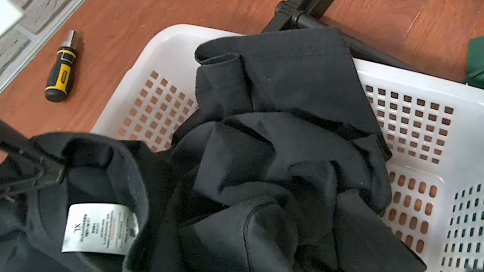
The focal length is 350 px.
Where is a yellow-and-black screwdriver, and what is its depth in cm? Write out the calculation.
Pixel: (58, 82)
Edges: (55, 101), (71, 30)
Size in pixels = √((71 − 55)² + (101 − 30)²) = 73 px
True size ≈ 11.5 cm
Depth = focal length × true size ÷ size in pixels = 350 × 11.5 ÷ 73 = 55.1 cm
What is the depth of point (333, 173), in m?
0.279
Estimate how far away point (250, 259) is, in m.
0.243
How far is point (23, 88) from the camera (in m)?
0.556
